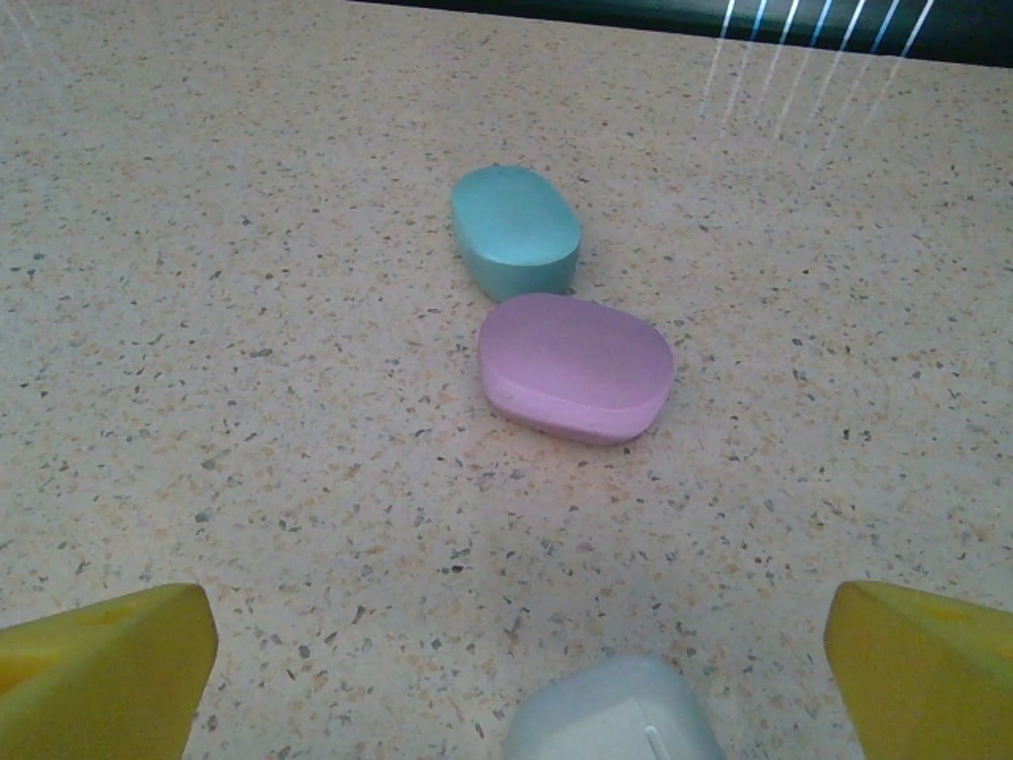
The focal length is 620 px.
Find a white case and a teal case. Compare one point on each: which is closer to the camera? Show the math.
White case: at (611, 718), depth ≈ 14.4 cm
Teal case: at (515, 230), depth ≈ 21.7 cm
Compare the depths: 14.4 < 21.7
Answer: white case
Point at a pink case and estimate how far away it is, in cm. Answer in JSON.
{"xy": [576, 364], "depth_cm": 17.9}
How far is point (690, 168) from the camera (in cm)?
28.5
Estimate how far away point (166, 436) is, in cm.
19.1
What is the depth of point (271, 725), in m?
0.14
